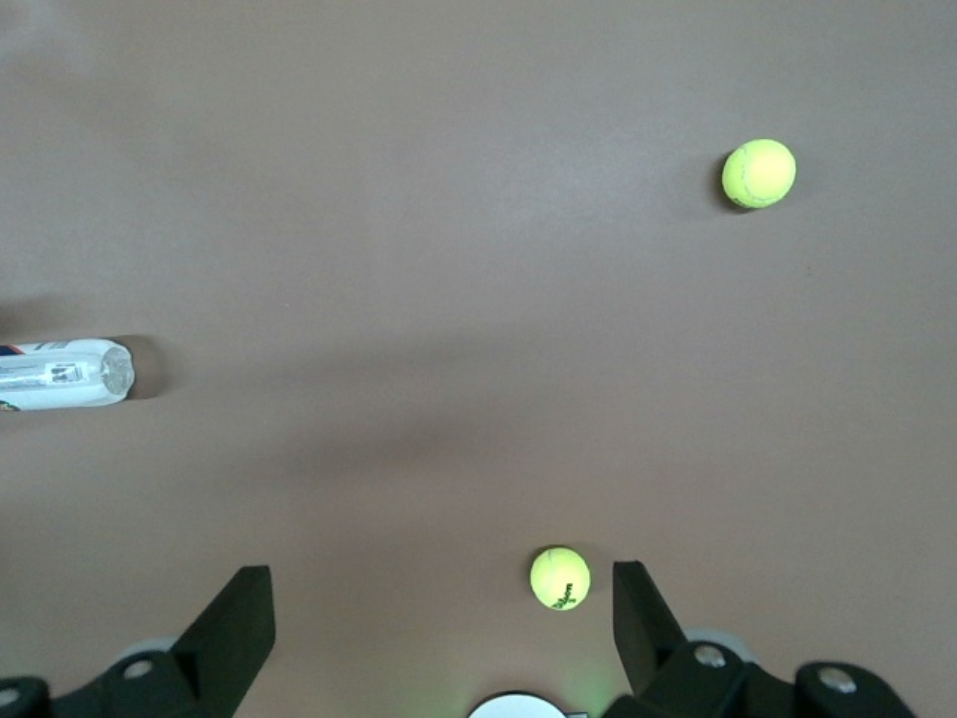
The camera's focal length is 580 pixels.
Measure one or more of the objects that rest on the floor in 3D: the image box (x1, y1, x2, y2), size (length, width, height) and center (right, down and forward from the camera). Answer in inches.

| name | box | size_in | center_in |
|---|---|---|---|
| yellow tennis ball | [722, 139, 796, 208] | [2.5, 2.3, 2.2] | [11.0, -7.3, 22.9] |
| yellow tennis ball | [531, 547, 591, 610] | [2.5, 2.1, 2.5] | [3.7, 9.7, 26.3] |

